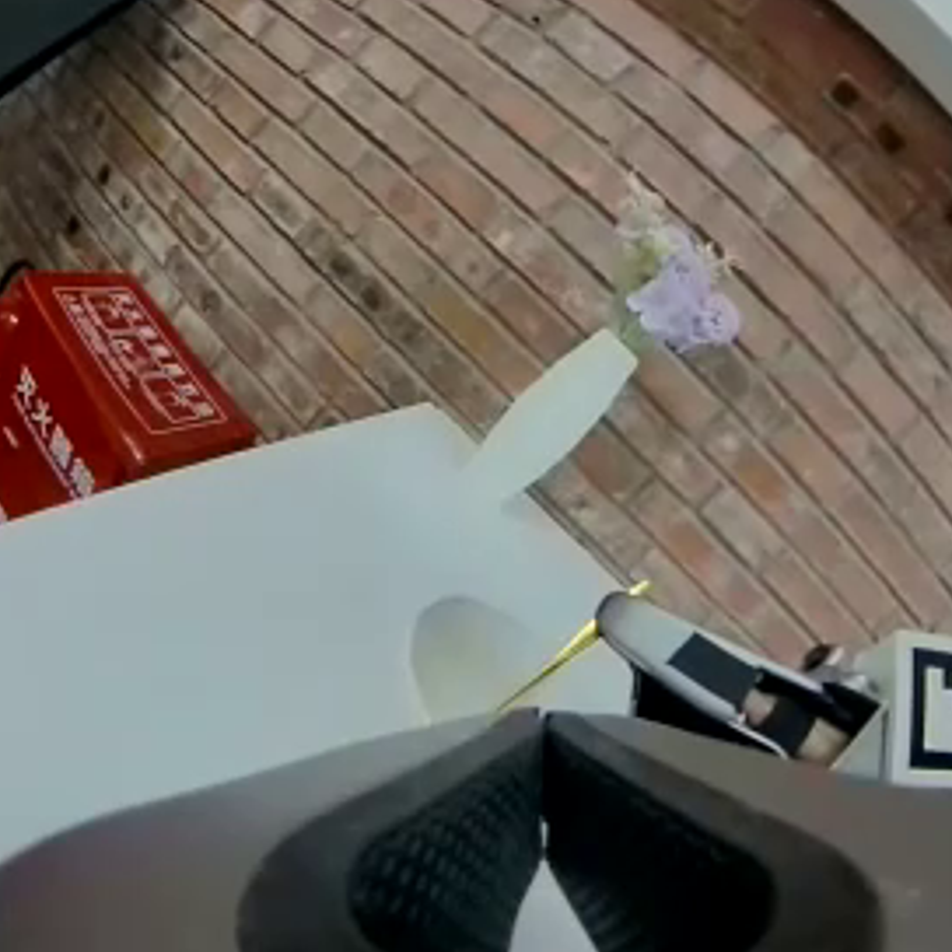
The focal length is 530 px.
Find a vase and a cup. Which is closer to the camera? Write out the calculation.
Vase: pixel (554, 411), depth ≈ 51.7 cm
Cup: pixel (456, 656), depth ≈ 21.6 cm
Depths: 21.6 < 51.7
Closer: cup
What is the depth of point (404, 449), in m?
0.51
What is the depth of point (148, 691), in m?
0.18
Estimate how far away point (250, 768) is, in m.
0.19
